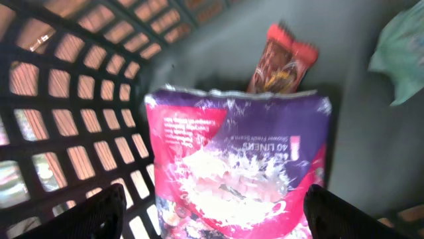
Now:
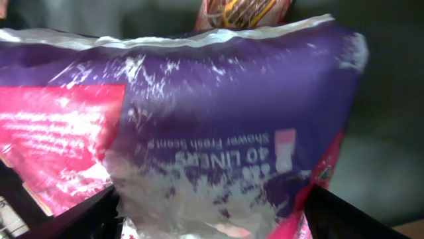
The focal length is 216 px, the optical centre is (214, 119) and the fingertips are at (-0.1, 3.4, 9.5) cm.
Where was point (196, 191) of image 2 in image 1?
[250, 163]
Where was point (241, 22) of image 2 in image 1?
[274, 91]
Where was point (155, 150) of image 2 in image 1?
[233, 140]
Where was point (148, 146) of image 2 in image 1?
[231, 138]
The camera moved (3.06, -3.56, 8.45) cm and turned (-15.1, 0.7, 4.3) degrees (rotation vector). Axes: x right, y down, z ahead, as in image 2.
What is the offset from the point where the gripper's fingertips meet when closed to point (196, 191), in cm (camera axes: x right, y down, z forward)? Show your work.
Match in image 1: (250, 163)
Lens distortion: small
Corrected for the turn = (250, 163) rotated by (15.1, -0.7, -4.3) degrees = (248, 103)
Parallax in y = 103 - 191 = -88 px
Pixels from centre = 103 - 119 = -16 px
Depth = (focal length · move down - pixels from centre · move ahead) / parallax = (216 · (-3.56) - (-16) · 8.45) / (-88) = (-768.96 - (-135.2)) / (-88) = -633.76 / (-88) = 7.2 cm
Right of the camera = (x - centre x) · depth / focal length = (196 - 214) · 7.2 / 216 = -0.6 cm
Down from the camera = (y - centre y) · depth / focal length = (191 - 119) · 7.2 / 216 = 2.4 cm
From the fingertips = (right, down, depth) - fingertips = (-0.6, 2.4, 7.2) - (-0.1, 3.4, 9.5) = (-0.5, -1.0, -2.3) cm
Is that point where the fingertips would close? no
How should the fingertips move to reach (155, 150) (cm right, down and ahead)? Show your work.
Match in image 1: (233, 140)
Lens distortion: small
Corrected for the turn = (233, 140) rotated by (15.1, -0.7, -4.3) degrees = (230, 81)
Parallax in x = 230 - 155 = 75 px
Pixels from centre = 230 - 214 = 16 px
Depth = (focal length · move right - pixels from centre · move ahead) / parallax = (216 · 3.06 - 16 · 8.45) / 75 = (660.96 - 135.2) / 75 = 525.76 / 75 = 7.0 cm
Right of the camera = (x - centre x) · depth / focal length = (155 - 214) · 7.0 / 216 = -1.9 cm
Down from the camera = (y - centre y) · depth / focal length = (150 - 119) · 7.0 / 216 = 1.0 cm
From the fingertips = (right, down, depth) - fingertips = (-1.9, 1.0, 7.0) - (-0.1, 3.4, 9.5) = (-1.8, -2.4, -2.5) cm
Is that point where the fingertips would close? no
